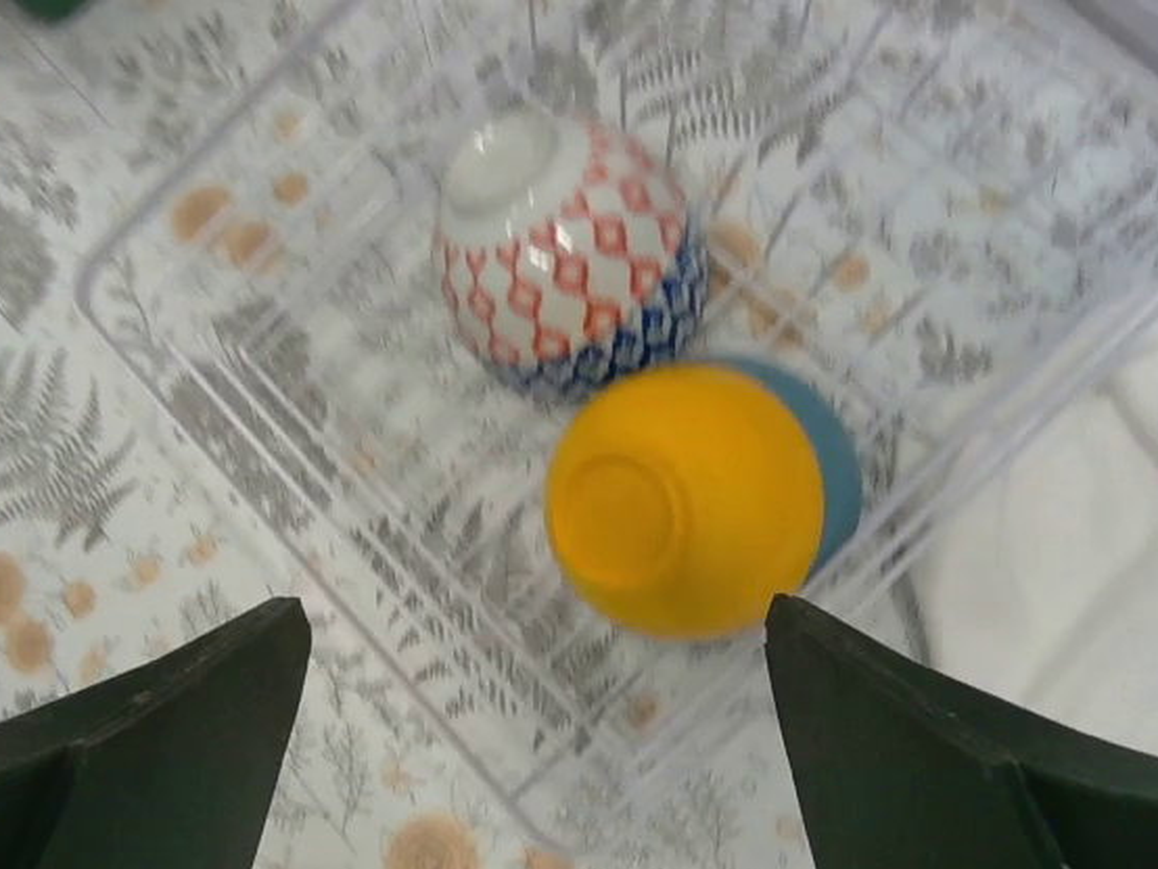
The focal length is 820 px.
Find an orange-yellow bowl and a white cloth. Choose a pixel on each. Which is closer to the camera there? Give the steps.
Orange-yellow bowl: pixel (682, 481), depth: about 27.6 cm
White cloth: pixel (1064, 583), depth: about 32.5 cm
Compare the depths: 27.6 < 32.5
Answer: orange-yellow bowl
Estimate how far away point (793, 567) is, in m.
0.30
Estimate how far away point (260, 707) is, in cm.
12.4
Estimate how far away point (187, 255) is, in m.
0.46
